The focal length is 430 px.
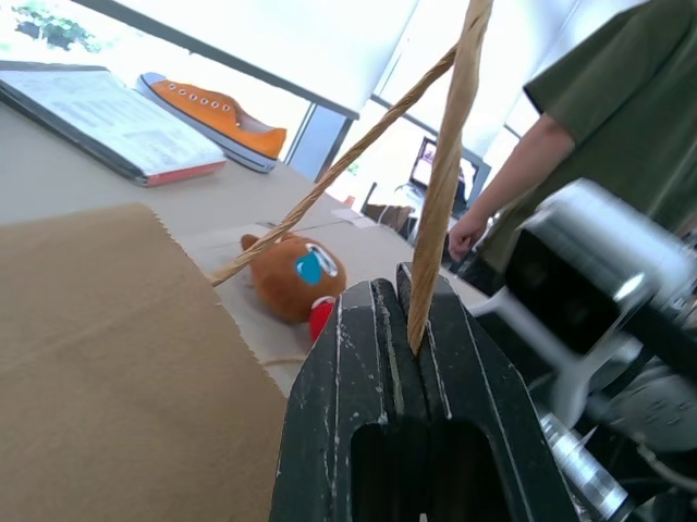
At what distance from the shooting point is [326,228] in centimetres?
59.8

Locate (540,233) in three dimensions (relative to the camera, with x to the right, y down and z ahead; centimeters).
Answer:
(6.3, -0.9, 14.1)

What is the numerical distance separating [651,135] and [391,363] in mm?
1037

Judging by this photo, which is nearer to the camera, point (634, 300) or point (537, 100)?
point (634, 300)

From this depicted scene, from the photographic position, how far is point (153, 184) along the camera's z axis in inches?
17.06

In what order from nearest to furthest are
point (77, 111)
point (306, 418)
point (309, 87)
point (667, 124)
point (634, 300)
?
point (306, 418) → point (634, 300) → point (77, 111) → point (667, 124) → point (309, 87)

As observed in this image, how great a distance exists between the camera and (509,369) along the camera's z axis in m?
0.07

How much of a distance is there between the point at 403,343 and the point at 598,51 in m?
1.02

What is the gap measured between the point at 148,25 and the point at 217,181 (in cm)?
42.6

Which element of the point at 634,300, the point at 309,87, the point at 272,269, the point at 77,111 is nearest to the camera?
the point at 634,300

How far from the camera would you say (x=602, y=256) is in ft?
0.43

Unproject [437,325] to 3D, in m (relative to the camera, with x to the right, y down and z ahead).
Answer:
(0.014, 0.010, 0.069)

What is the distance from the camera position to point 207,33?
0.86m

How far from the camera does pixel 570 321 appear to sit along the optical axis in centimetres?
14.3

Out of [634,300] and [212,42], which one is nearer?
[634,300]

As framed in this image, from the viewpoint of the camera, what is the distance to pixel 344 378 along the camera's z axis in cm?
6.1

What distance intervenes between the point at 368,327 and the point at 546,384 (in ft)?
0.38

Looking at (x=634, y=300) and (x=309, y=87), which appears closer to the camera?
(x=634, y=300)

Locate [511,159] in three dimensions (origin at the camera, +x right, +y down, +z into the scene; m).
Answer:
(0.344, -0.215, 0.907)

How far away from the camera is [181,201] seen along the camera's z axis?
447mm

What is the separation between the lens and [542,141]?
87.4cm

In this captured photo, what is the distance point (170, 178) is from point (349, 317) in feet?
1.44

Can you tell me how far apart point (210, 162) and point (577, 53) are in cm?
78.0
